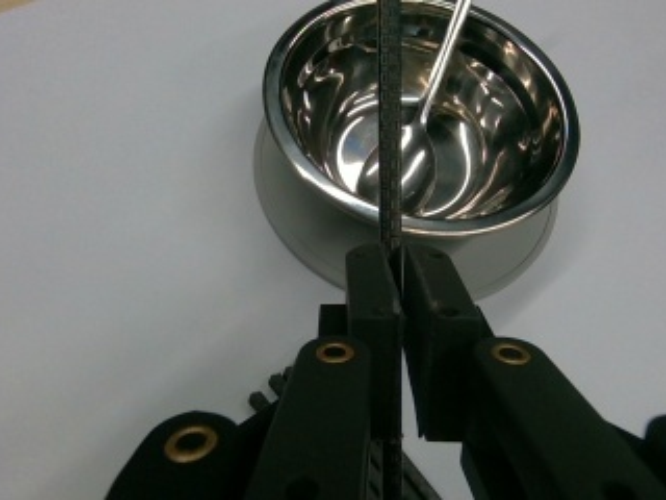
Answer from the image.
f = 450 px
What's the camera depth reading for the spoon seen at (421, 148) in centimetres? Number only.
21.4
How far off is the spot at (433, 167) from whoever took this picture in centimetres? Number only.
21.8
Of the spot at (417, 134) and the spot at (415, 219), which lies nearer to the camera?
spot at (415, 219)
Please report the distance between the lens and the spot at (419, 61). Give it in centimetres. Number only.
23.1
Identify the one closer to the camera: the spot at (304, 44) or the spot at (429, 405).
spot at (429, 405)
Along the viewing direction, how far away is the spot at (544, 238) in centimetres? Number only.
22.1
